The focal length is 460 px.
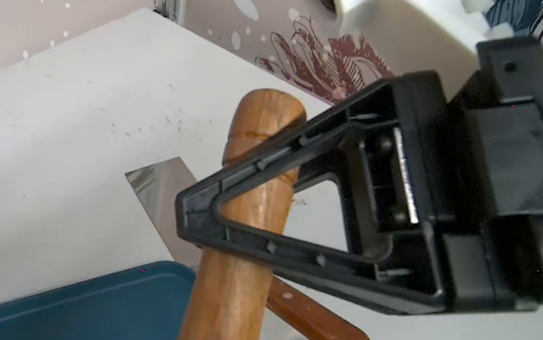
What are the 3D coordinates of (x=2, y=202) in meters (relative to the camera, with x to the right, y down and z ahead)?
(-0.279, 0.032, 0.430)

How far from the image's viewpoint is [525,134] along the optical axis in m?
0.138

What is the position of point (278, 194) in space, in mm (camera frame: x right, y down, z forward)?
(0, 8, 172)

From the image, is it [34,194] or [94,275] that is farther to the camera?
[34,194]

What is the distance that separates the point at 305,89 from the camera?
2.597ft

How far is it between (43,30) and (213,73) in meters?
0.268

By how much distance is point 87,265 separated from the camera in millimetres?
410

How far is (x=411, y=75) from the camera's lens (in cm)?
16.1

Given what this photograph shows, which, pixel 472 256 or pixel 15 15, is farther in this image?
pixel 15 15

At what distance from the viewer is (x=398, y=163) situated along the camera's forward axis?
155 millimetres

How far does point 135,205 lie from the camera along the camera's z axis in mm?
476

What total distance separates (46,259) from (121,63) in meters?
0.342

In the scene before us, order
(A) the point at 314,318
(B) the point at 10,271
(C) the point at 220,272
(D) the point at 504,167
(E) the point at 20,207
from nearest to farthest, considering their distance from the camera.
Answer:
(D) the point at 504,167
(C) the point at 220,272
(A) the point at 314,318
(B) the point at 10,271
(E) the point at 20,207

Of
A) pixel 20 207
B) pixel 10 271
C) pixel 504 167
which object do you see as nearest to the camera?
pixel 504 167

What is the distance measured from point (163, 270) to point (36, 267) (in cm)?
12.0

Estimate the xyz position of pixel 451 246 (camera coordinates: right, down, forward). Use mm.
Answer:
(45, 19, 143)

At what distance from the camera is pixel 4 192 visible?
1.444 ft

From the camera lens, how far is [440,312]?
149mm

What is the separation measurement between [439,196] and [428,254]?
1.6 cm

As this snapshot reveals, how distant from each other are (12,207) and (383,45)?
389mm

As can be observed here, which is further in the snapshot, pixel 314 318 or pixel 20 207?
pixel 20 207

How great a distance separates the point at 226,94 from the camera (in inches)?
25.77

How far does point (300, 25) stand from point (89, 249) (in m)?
0.475
